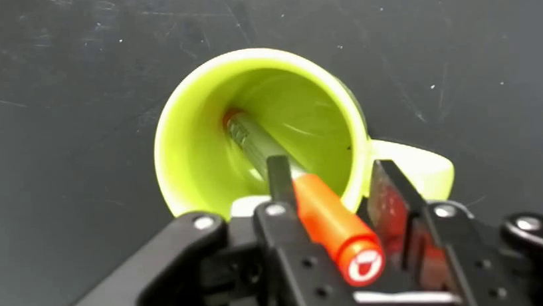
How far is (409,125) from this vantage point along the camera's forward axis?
0.889 feet

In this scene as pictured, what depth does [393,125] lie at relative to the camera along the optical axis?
273 mm

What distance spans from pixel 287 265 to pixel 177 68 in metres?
0.219

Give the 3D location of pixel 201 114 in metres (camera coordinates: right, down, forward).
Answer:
(-0.033, -0.018, 0.229)

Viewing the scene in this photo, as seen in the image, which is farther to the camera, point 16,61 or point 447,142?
point 16,61

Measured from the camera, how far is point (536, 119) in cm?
25.8

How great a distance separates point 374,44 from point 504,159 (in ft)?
0.300

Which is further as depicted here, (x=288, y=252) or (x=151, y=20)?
(x=151, y=20)

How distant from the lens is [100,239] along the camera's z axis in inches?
12.57

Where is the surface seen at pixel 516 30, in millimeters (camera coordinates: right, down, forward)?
(125, -63, 255)

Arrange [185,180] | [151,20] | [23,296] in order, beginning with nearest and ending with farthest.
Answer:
1. [185,180]
2. [151,20]
3. [23,296]

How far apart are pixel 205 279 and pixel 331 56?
0.616 ft

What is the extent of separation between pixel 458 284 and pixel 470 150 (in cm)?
18.6

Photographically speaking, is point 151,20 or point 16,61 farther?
point 16,61

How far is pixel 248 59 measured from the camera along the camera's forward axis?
19.1 cm

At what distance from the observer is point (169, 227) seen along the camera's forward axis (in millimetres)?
118

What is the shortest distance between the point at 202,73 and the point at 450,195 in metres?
0.158

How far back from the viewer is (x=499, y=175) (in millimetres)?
265

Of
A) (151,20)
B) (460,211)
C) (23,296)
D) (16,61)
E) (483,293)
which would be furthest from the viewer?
(23,296)

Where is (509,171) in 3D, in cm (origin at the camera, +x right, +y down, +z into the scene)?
(12.5, 0.9, 26.4)

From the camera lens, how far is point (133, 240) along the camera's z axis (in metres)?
0.314

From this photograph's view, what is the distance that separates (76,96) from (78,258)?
0.109 meters

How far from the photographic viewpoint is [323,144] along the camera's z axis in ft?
0.911
